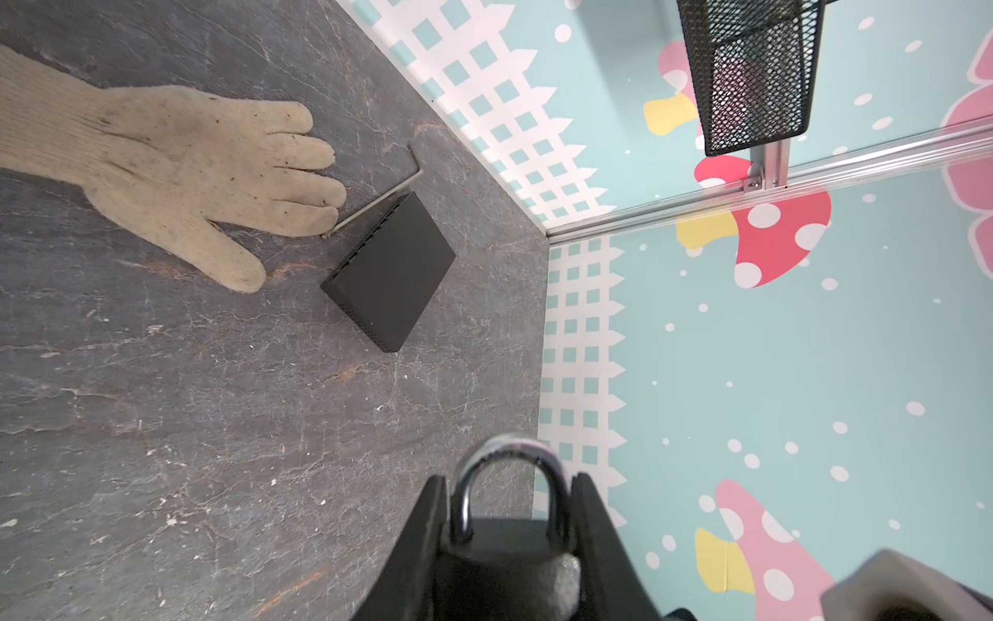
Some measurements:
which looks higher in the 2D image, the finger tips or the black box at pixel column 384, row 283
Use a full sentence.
The black box at pixel column 384, row 283 is higher in the 2D image.
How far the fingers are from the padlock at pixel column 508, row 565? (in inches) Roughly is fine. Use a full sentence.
The Euclidean distance from the gripper fingertips to the padlock at pixel column 508, row 565 is 1 inch.
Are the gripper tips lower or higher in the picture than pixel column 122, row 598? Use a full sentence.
The gripper tips are higher in the picture.
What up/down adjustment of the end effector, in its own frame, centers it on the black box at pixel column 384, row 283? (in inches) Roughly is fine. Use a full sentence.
The up/down offset of the black box at pixel column 384, row 283 from the tool axis, in gripper coordinates, is 3 inches down.
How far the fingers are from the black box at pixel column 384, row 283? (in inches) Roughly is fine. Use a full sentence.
The Euclidean distance from the gripper fingertips to the black box is 13 inches.
